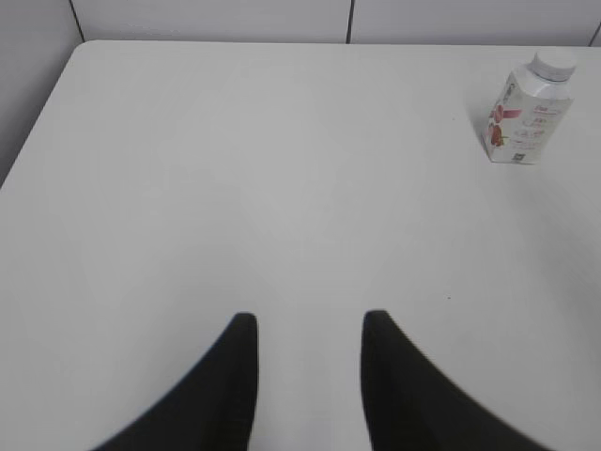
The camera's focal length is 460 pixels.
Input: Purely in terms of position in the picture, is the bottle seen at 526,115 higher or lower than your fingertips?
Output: higher
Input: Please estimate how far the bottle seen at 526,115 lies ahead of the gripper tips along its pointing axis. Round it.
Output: 35 centimeters
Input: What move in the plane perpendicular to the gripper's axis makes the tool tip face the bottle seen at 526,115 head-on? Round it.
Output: 21 centimeters right / 0 centimeters up
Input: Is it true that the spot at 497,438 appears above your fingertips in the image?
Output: no
